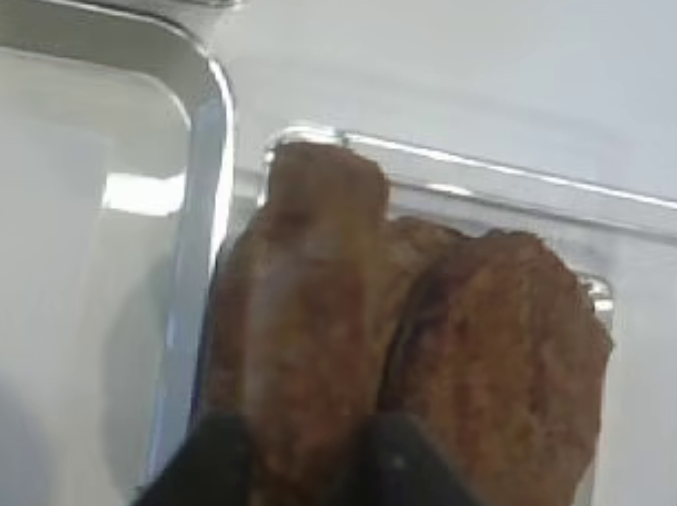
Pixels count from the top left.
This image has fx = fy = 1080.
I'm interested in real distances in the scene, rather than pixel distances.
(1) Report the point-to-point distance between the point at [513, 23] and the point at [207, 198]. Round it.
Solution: 12 cm
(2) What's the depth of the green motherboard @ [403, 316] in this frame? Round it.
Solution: green motherboard not visible
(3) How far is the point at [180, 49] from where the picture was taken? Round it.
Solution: 31 cm
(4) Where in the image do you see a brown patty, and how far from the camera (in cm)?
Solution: [302, 334], 11 cm
